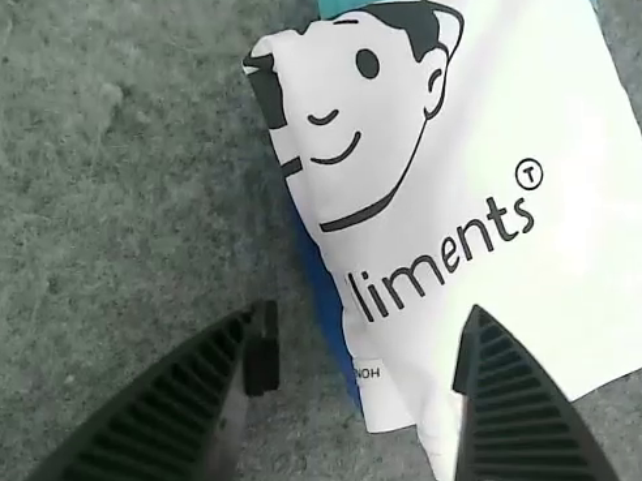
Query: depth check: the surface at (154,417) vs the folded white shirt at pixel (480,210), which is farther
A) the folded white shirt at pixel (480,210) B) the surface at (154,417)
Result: A)
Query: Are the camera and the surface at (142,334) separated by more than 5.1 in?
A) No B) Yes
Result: B)
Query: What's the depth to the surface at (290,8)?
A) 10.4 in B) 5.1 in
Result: A)
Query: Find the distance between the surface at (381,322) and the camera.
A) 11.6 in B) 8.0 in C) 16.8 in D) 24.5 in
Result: B)
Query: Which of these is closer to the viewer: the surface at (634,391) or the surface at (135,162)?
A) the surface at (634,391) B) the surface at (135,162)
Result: B)
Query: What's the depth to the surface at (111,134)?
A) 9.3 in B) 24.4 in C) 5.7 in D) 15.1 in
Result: A)
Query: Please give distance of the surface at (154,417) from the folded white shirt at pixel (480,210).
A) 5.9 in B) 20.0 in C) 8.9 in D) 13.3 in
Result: A)
